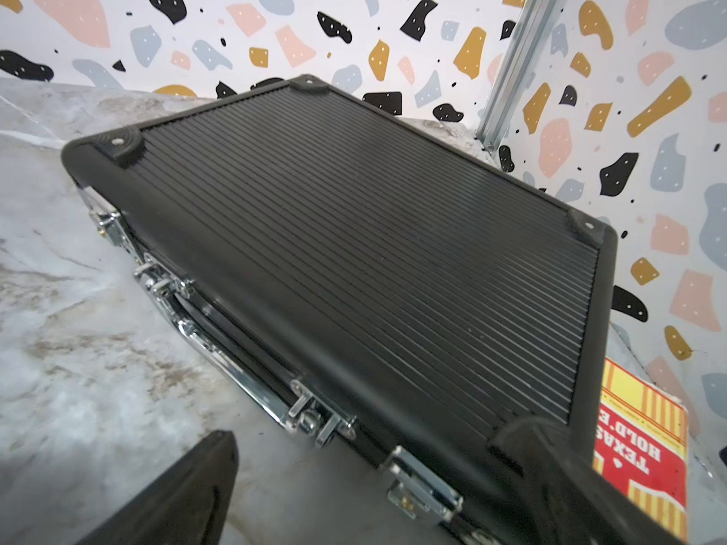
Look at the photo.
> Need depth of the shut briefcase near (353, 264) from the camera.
The camera sees the shut briefcase near (353, 264) at a depth of 149 millimetres.
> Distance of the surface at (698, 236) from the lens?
From where the picture was taken, the surface at (698, 236) is about 226 millimetres away.
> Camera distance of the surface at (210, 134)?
From the lens, the surface at (210, 134) is about 203 millimetres away.
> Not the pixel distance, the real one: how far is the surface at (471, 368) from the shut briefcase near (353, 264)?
Measured point to point, the surface at (471, 368) and the shut briefcase near (353, 264) are 69 millimetres apart.
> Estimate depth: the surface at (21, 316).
The surface at (21, 316) lies at roughly 179 millimetres from the camera.
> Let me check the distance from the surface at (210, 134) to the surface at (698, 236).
The segment joining the surface at (210, 134) and the surface at (698, 236) has a length of 369 millimetres.
